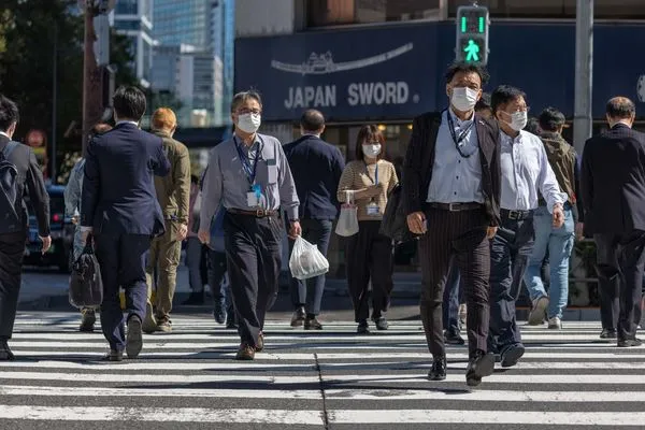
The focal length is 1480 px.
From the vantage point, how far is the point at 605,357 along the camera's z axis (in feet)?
33.8

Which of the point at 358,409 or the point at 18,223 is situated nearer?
the point at 358,409

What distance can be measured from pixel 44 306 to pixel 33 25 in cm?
3324

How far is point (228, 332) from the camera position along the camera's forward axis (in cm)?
1236

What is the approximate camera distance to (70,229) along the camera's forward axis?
27641 mm

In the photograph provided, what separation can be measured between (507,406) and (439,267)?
1.08 m

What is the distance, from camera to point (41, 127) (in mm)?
52906

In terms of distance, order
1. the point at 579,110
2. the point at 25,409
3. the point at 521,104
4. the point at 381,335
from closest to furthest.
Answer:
the point at 25,409 → the point at 521,104 → the point at 381,335 → the point at 579,110

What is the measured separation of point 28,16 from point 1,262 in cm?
4072

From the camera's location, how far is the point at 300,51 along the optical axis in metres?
21.6

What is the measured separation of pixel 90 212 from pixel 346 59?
38.8 ft

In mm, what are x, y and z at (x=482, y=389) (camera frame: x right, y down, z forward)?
(911, 997, 8461)

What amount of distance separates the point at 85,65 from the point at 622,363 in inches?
477

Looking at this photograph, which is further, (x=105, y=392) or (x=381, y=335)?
(x=381, y=335)

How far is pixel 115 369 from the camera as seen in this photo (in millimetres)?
9375

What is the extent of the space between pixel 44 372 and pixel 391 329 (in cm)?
453

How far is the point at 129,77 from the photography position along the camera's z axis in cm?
6181

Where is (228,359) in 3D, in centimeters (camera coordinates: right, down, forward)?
(-63, 97, 998)

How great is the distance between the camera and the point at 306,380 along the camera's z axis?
883cm

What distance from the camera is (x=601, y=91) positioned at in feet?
67.5

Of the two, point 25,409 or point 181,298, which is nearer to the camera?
point 25,409

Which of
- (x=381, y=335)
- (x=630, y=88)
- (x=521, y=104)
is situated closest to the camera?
(x=521, y=104)

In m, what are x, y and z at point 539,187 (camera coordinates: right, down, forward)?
(1.47, -0.19, 10.08)
